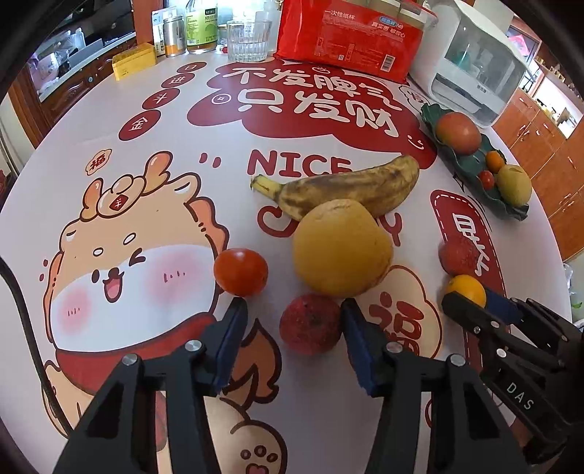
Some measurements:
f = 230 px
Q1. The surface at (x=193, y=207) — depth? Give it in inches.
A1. 6

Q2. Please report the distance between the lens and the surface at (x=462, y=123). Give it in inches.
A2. 8

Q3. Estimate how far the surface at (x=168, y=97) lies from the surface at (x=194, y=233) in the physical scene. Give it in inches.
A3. 9

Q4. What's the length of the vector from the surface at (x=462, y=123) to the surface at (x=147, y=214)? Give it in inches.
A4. 14

